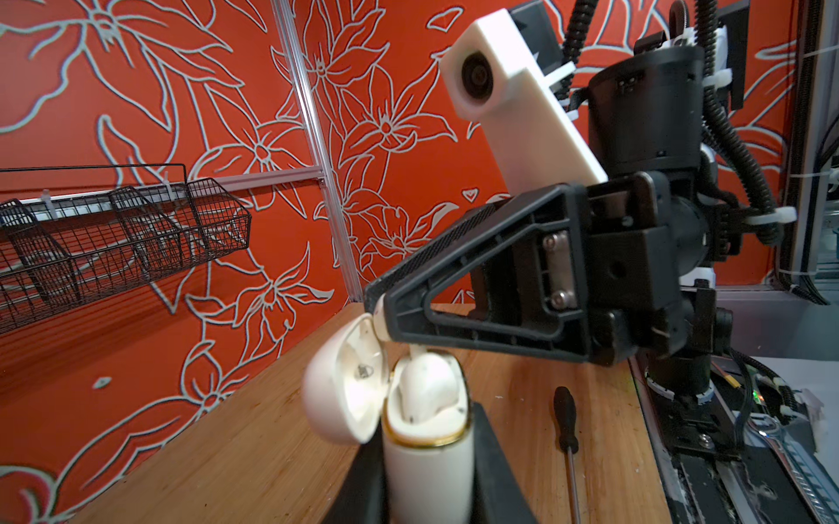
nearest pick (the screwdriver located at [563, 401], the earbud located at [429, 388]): the earbud
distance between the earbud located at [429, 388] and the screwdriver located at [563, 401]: 40 centimetres
